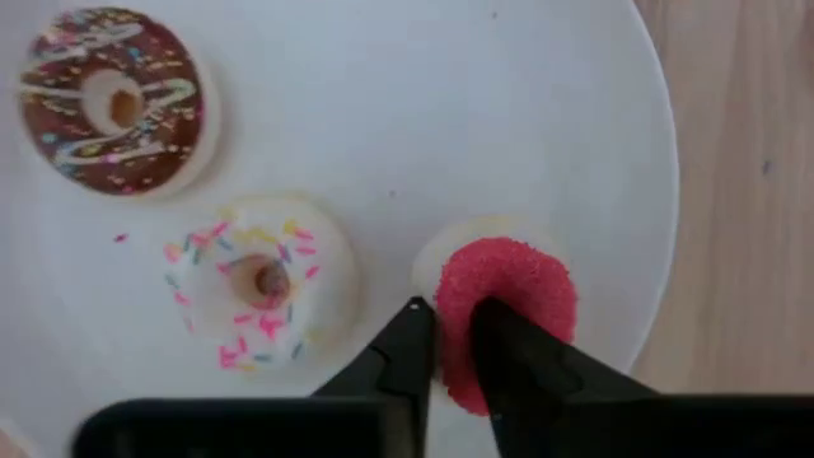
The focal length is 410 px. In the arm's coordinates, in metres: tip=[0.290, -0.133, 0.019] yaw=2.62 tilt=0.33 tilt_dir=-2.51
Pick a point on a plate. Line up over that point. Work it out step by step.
Plate: at (380, 127)
Where the gripper would land: (448, 304)
Gap right in the image: about -0.017 m
Gap up in the image: about 0.049 m
Image right, in the arm's axes = (cos(yaw), sin(yaw)) = (cos(2.62), sin(2.62)) = (-0.867, 0.498)
Image up, in the arm's axes = (-sin(yaw), cos(yaw)) = (-0.498, -0.867)
Move = gap right * image right + gap up * image up = -0.017 * (-0.867, 0.498) + 0.049 * (-0.498, -0.867) = (-0.010, -0.051) m
Target = tip + move = (0.290, -0.133) + (-0.010, -0.051) = (0.280, -0.184) m
Distance to move = sqrt((-0.010)^2 + (-0.051)^2) = 0.052 m
Lined up to begin with (within 0.02 m)? 0.052 >= 0.02, so no
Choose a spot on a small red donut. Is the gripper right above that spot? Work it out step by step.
Small red donut: at (517, 305)
Where the gripper would land: (448, 304)
Gap right in the image: about 0.012 m
Gap up in the image: about 0.003 m
Image right, in the arm's axes = (cos(yaw), sin(yaw)) = (cos(2.62), sin(2.62)) = (-0.867, 0.498)
Image up, in the arm's axes = (-sin(yaw), cos(yaw)) = (-0.498, -0.867)
Move = gap right * image right + gap up * image up = 0.012 * (-0.867, 0.498) + 0.003 * (-0.498, -0.867) = (-0.012, 0.003) m
Target = tip + move = (0.290, -0.133) + (-0.012, 0.003) = (0.278, -0.130) m
Distance to move = sqrt((-0.012)^2 + 0.003^2) = 0.012 m
Lined up (within 0.02 m)? 0.012 < 0.02, so yes
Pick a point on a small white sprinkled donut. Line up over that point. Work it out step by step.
Small white sprinkled donut: at (260, 280)
Where the gripper would land: (448, 304)
Gap right in the image: about -0.050 m
Gap up in the image: about 0.006 m
Image right, in the arm's axes = (cos(yaw), sin(yaw)) = (cos(2.62), sin(2.62)) = (-0.867, 0.498)
Image up, in the arm's axes = (-sin(yaw), cos(yaw)) = (-0.498, -0.867)
Move = gap right * image right + gap up * image up = -0.050 * (-0.867, 0.498) + 0.006 * (-0.498, -0.867) = (0.040, -0.030) m
Target = tip + move = (0.290, -0.133) + (0.040, -0.030) = (0.330, -0.163) m
Distance to move = sqrt(0.040^2 + (-0.030)^2) = 0.050 m
Lined up to begin with (within 0.02 m)? 0.050 >= 0.02, so no
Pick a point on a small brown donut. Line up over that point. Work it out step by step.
Small brown donut: at (115, 103)
Where the gripper would land: (448, 304)
Gap right in the image: about -0.085 m
Gap up in the image: about 0.053 m
Image right, in the arm's axes = (cos(yaw), sin(yaw)) = (cos(2.62), sin(2.62)) = (-0.867, 0.498)
Image up, in the arm's axes = (-sin(yaw), cos(yaw)) = (-0.498, -0.867)
Move = gap right * image right + gap up * image up = -0.085 * (-0.867, 0.498) + 0.053 * (-0.498, -0.867) = (0.047, -0.088) m
Target = tip + move = (0.290, -0.133) + (0.047, -0.088) = (0.337, -0.221) m
Distance to move = sqrt(0.047^2 + (-0.088)^2) = 0.100 m
Lined up to begin with (within 0.02 m)? 0.100 >= 0.02, so no
